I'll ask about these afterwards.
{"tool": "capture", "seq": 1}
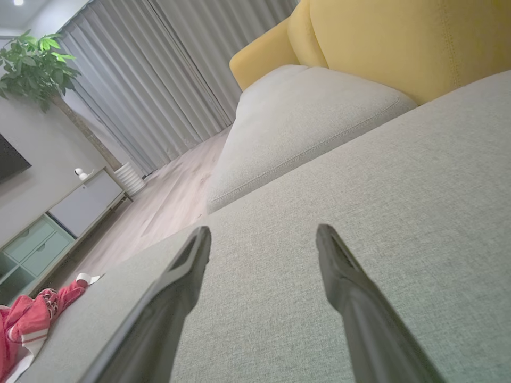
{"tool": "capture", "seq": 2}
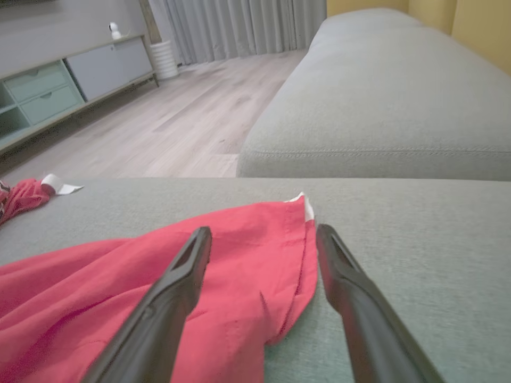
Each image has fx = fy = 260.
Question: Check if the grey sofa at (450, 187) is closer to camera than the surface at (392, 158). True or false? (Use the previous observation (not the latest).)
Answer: true

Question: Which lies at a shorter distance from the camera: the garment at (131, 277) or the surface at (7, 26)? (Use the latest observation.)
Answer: the garment at (131, 277)

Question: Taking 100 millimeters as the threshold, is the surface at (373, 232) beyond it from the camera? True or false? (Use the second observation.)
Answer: true

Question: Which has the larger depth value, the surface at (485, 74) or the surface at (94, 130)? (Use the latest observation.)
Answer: the surface at (94, 130)

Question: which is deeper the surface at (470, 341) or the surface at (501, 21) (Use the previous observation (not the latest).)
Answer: the surface at (501, 21)

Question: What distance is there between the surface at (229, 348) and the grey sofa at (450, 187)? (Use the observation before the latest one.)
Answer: around 230 millimeters

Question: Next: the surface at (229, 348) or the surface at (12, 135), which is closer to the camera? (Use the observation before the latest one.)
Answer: the surface at (229, 348)

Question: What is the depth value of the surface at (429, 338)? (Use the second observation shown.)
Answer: around 135 millimeters

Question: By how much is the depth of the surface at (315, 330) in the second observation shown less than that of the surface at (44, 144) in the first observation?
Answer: 2666 millimeters

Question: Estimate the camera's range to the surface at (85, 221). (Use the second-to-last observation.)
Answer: around 2390 millimeters

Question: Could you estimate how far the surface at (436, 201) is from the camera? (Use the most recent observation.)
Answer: around 238 millimeters

